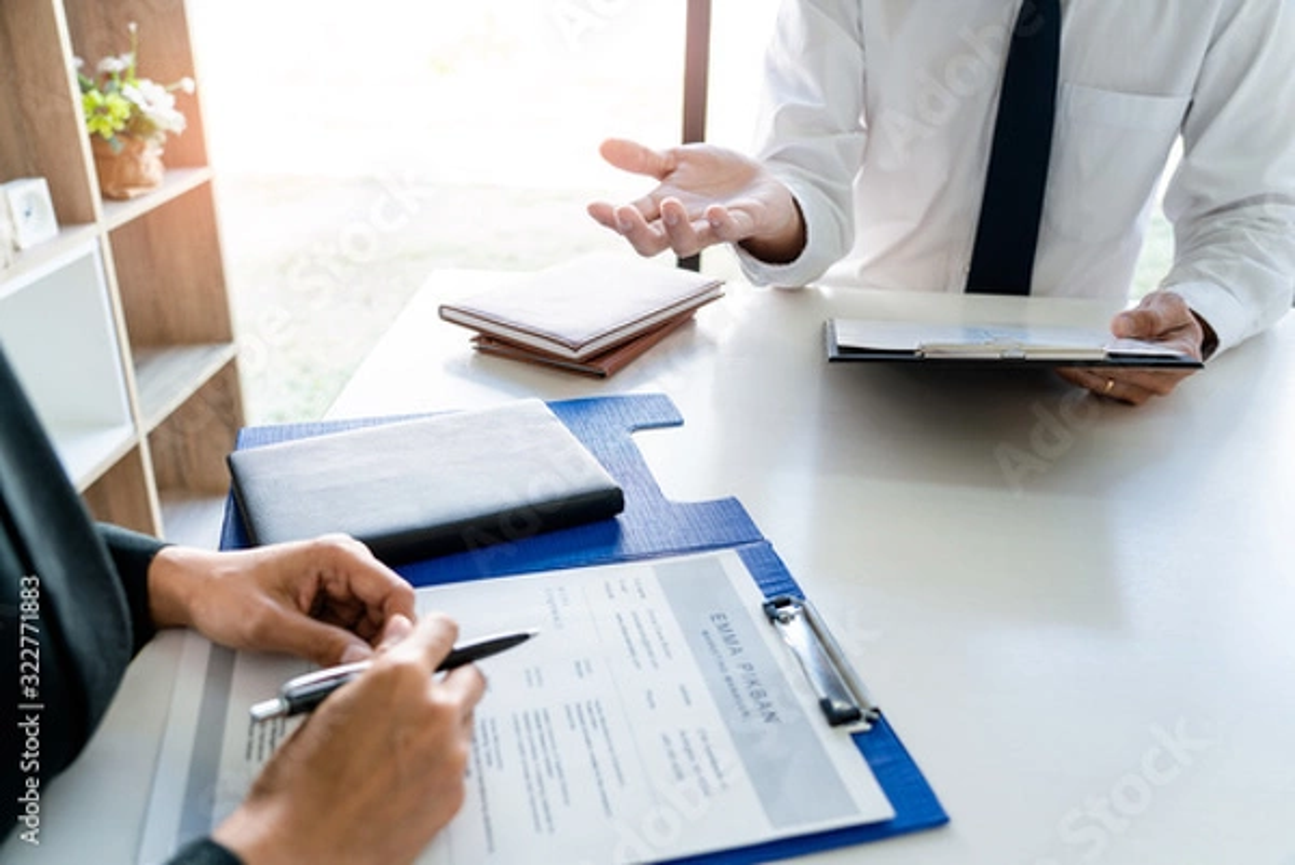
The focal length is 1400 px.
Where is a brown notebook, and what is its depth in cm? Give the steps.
Pixel: (583, 305)
Edges: (445, 320), (721, 285)
Size in the image = √((721 - 445)² + (320 - 285)²) = 278 px
Actual size ≈ 21.7 cm
Distance = focal length × actual size / size in the image = 1400 × 21.7 / 278 = 109.3 cm
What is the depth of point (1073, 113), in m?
1.319
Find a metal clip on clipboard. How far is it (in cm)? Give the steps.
Pixel: (823, 663)
Edges: (778, 596), (866, 728)
Size in the image = √((866 - 778)² + (728 - 596)²) = 159 px
Actual size ≈ 8.0 cm
Distance = focal length × actual size / size in the image = 1400 × 8.0 / 159 = 70.4 cm
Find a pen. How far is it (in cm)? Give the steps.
Pixel: (344, 674)
Edges: (253, 706), (538, 633)
Size in the image = √((538 - 253)² + (706 - 633)²) = 294 px
Actual size ≈ 13.5 cm
Distance = focal length × actual size / size in the image = 1400 × 13.5 / 294 = 64.3 cm
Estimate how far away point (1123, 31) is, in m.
1.283
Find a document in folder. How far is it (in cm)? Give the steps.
Pixel: (991, 346)
Edges: (827, 337), (1198, 363)
Size in the image = √((1198 - 827)² + (363 - 337)²) = 372 px
Actual size ≈ 24.9 cm
Distance = focal length × actual size / size in the image = 1400 × 24.9 / 372 = 93.7 cm
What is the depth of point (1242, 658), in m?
0.740
